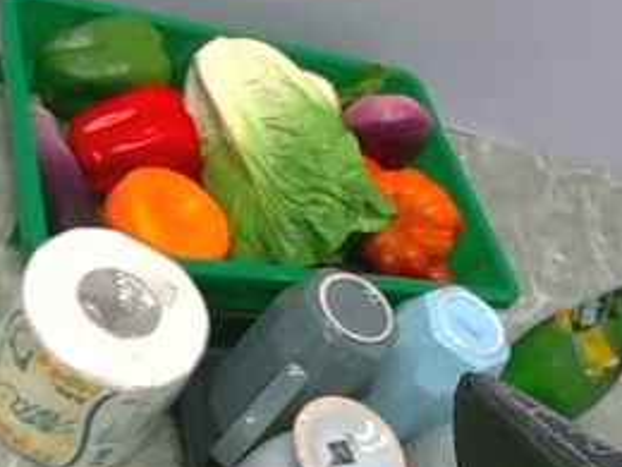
Q1. Robot gripper fingers open to 5 cm: is the roll narrow enough to fit between them? Write 1 for yes and 0 for no.
A1. 0

Q2. The tray at (x=32, y=13) won't move. To reach it, does the roll go up or down in the image?
A2. up

Q3. The camera is staying still. Which way should the tray at (x=32, y=13) move so it's centred from side to side in the photo?
A3. right

